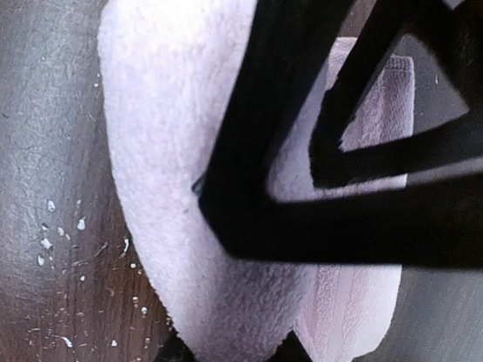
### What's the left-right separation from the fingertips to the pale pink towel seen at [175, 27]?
Left 1 cm.

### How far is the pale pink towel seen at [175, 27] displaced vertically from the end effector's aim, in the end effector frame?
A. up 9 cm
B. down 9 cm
A

